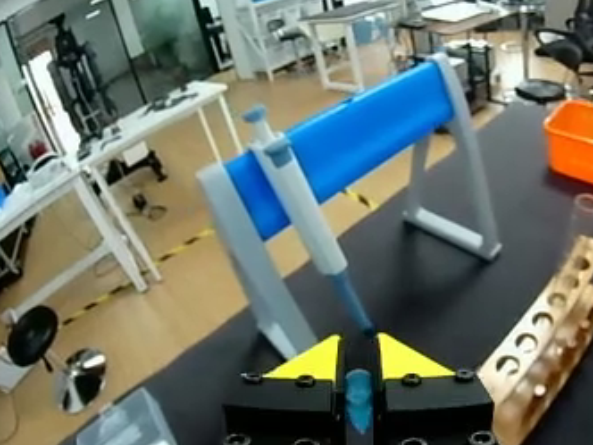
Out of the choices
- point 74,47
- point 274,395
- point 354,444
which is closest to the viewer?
point 274,395

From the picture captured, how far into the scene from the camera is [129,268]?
5.964 ft

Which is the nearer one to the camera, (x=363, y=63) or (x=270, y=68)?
(x=363, y=63)

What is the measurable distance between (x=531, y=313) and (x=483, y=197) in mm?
179

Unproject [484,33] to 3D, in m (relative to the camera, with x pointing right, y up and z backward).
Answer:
(2.317, 2.402, -3.932)

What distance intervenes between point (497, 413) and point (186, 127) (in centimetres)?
397.1

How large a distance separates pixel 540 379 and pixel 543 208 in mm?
313

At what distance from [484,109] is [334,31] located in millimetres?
2537

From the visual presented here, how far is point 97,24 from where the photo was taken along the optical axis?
4.37 metres

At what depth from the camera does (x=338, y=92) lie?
11.216 ft

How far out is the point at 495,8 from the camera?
1880 millimetres

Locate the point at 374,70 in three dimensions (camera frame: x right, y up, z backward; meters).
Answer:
(0.775, 1.574, -3.653)

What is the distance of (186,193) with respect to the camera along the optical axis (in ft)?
8.61

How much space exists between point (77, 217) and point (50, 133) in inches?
101.10

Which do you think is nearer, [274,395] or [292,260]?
[274,395]

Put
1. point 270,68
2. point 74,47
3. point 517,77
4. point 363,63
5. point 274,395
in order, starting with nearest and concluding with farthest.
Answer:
point 274,395 → point 74,47 → point 517,77 → point 363,63 → point 270,68

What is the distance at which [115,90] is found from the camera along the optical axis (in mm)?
4908

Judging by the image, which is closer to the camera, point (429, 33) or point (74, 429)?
point (74, 429)

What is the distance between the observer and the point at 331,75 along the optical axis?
3845 millimetres

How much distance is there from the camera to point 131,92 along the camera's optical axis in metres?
5.05

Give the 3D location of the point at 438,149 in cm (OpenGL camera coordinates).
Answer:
(84.8, 43.9, -214.0)

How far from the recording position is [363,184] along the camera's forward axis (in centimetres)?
208.2

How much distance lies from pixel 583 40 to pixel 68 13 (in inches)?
232.27
